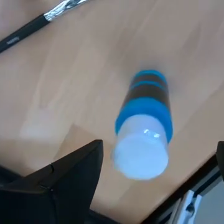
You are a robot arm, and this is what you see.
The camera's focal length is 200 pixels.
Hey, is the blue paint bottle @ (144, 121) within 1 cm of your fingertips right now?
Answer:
No.
